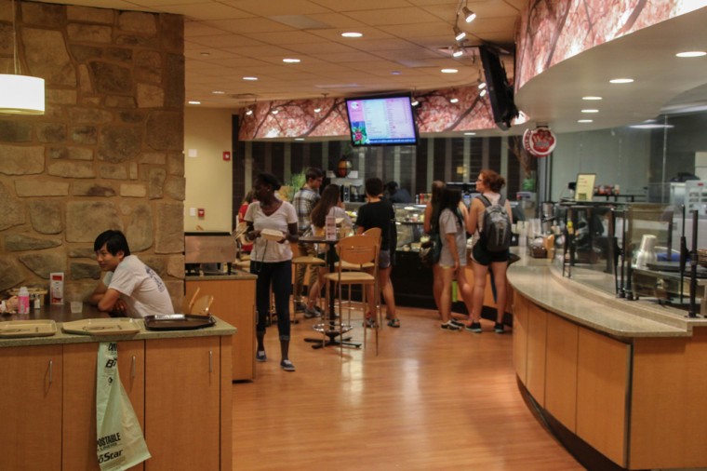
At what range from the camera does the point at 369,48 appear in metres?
7.68

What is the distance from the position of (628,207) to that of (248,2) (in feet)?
9.62

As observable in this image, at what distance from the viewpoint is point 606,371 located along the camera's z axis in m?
4.31

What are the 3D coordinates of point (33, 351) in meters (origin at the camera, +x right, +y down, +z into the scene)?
(-1.44, 0.52, 3.70)

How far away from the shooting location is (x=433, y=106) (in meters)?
11.2

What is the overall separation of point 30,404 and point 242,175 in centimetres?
1061

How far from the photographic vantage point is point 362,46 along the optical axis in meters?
7.54

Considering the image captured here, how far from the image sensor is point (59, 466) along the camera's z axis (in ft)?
12.3

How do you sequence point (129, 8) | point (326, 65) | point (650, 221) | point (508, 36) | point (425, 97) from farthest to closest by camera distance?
point (425, 97) → point (326, 65) → point (508, 36) → point (129, 8) → point (650, 221)

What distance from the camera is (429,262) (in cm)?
907

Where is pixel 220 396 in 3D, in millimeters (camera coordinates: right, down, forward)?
(-640, 775, 3984)

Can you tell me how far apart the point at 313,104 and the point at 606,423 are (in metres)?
8.96

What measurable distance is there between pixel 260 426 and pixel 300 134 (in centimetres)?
800

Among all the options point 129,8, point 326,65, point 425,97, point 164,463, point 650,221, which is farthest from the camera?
point 425,97

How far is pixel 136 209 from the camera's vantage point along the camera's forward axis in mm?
5938

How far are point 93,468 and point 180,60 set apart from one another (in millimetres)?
3263

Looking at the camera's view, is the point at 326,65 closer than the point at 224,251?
No

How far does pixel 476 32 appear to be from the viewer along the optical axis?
6.92 m

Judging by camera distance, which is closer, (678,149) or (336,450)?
(336,450)

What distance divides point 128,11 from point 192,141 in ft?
26.8

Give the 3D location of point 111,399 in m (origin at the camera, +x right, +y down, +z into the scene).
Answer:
(-1.10, 0.75, 3.76)

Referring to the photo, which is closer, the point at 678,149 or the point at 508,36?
the point at 508,36

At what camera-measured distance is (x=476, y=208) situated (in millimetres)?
8680
